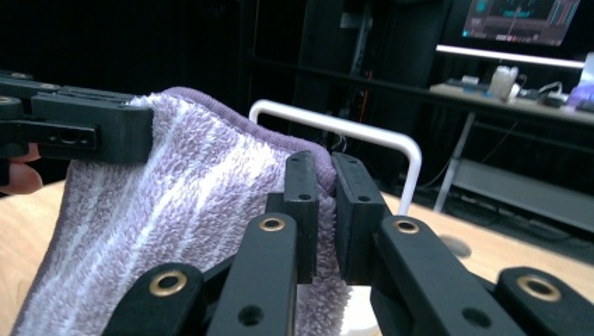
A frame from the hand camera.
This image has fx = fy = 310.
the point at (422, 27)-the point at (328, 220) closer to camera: The point at (328, 220)
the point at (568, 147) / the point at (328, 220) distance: 208.1 cm
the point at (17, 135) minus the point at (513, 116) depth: -83.6 cm
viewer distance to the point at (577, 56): 123.9 cm
